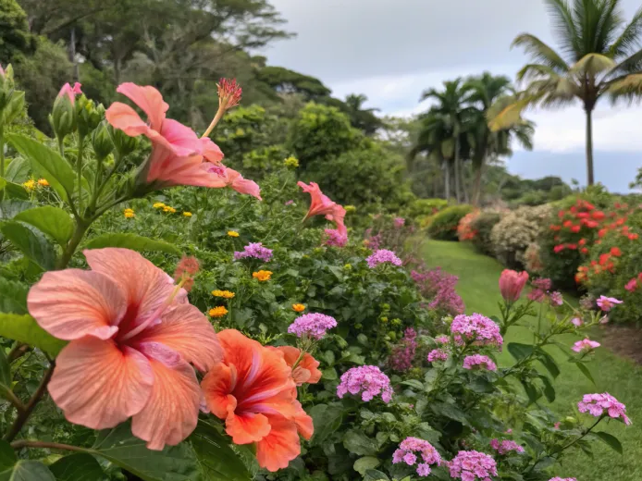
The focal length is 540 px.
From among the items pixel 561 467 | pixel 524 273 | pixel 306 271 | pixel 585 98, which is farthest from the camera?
pixel 585 98

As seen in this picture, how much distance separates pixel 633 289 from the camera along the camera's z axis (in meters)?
6.28

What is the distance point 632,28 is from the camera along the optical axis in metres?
22.2

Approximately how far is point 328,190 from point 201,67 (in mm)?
20280

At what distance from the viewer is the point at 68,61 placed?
67.0ft

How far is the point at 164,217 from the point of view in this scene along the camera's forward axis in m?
2.77

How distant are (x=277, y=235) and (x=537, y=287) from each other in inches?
59.3

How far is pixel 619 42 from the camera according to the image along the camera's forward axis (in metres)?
22.3

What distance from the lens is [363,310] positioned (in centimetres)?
277

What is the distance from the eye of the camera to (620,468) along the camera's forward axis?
3.79 meters

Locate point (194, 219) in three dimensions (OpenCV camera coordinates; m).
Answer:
(-0.65, -0.11, 2.76)

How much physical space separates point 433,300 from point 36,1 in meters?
22.4

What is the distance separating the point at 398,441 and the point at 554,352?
523 cm

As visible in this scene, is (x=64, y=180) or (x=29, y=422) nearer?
(x=64, y=180)

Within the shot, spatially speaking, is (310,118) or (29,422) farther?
(310,118)

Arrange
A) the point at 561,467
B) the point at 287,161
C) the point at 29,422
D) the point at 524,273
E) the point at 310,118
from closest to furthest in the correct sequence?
the point at 29,422 → the point at 524,273 → the point at 561,467 → the point at 287,161 → the point at 310,118

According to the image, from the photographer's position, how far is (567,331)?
2.28 m

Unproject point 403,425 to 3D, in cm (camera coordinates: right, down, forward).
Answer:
(30, 66, 192)

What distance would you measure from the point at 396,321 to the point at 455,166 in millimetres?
36245

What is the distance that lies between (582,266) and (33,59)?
16554 millimetres

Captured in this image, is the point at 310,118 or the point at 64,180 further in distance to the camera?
the point at 310,118

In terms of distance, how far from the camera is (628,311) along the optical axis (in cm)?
629

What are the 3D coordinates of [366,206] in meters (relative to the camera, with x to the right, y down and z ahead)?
(0.79, -0.58, 9.23)
